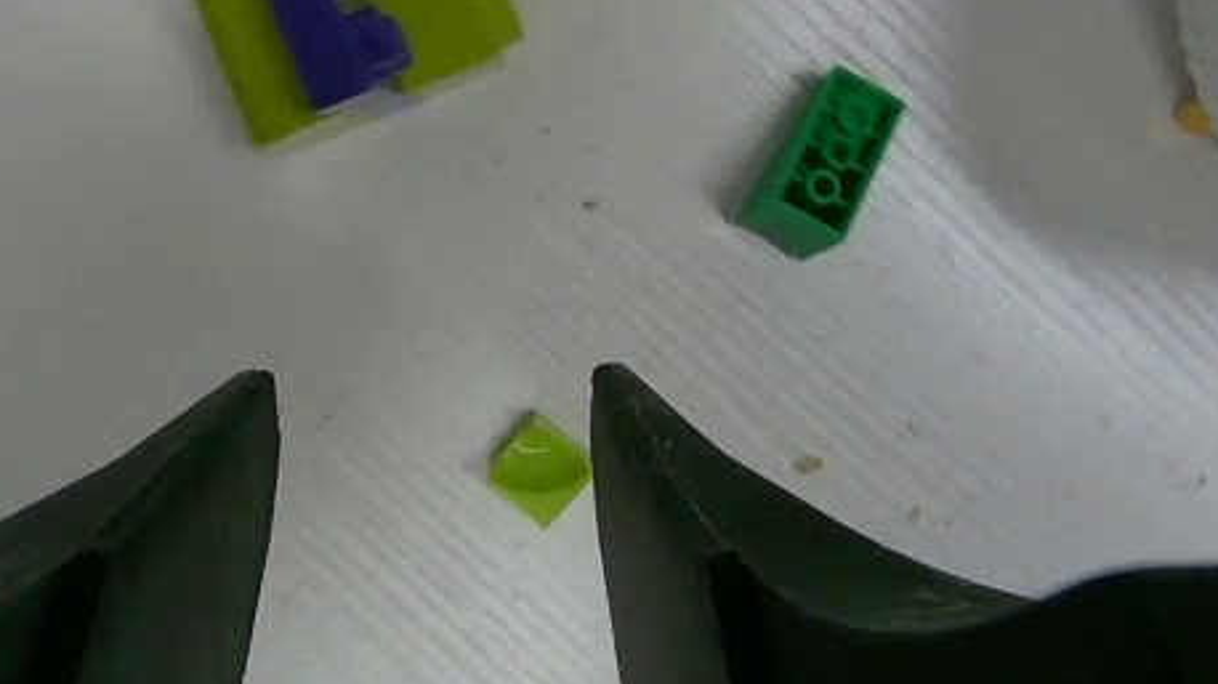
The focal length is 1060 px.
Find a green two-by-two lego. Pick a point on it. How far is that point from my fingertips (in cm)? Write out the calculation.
Where the fingertips would meet: pixel (434, 388), depth ≈ 14.9 cm
Green two-by-two lego: pixel (804, 203), depth ≈ 19.8 cm
Ahead = object depth − fingertip depth = 19.8 − 14.9 = 4.9 cm
Right of the fingertips ≈ 6.8 cm
Down from the fingertips ≈ -2.8 cm
Straight-line distance = √(ahead² + right² + down²) = √(4.9² + 6.8² + (-2.8)²) = 8.8 cm
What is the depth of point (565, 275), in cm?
21.6
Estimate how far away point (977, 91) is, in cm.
20.7
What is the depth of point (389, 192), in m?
0.217
